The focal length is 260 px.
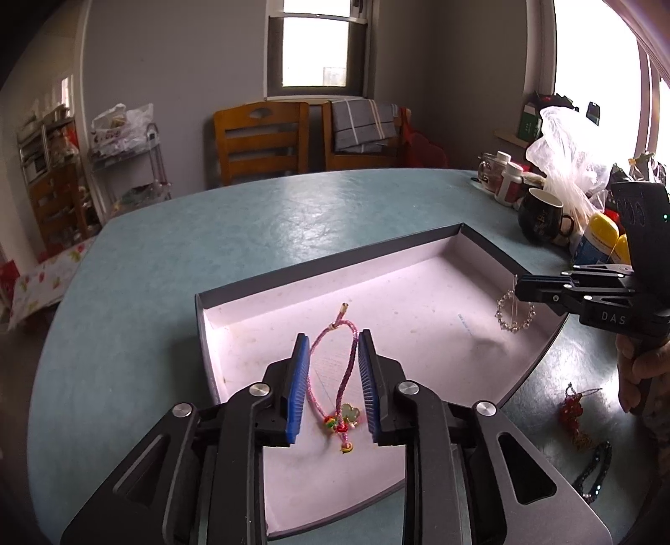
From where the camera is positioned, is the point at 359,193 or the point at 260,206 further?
the point at 359,193

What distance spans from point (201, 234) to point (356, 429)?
1.003 ft

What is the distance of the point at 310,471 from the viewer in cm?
12.0

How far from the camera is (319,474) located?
4.70 inches

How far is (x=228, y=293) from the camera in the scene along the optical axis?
7.36 inches

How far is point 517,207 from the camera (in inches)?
17.27

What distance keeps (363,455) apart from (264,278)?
0.478ft

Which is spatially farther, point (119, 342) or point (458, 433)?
point (119, 342)

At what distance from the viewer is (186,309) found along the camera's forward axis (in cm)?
21.6

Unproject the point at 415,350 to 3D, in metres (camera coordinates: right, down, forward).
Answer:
(0.063, 0.058, 0.190)

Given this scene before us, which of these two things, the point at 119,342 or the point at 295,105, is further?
the point at 295,105

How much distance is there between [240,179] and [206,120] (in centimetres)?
33.8

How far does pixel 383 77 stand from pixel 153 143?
1.125 m

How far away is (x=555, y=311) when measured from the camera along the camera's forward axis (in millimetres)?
186

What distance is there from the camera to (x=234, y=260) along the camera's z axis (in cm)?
27.6

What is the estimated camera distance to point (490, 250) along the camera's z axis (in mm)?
253

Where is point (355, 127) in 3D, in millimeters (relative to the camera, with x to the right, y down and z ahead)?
(88, -641, 972)

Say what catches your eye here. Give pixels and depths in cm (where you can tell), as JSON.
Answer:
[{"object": "pink cord bracelet", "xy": [335, 421]}, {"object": "black mug", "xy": [542, 214], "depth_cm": 30.6}, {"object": "teal table", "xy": [168, 252], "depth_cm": 28.6}, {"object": "dark beaded band", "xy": [595, 470]}, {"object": "red bead ornament", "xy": [574, 409]}, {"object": "shallow dark box", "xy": [327, 262], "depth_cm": 21.8}]
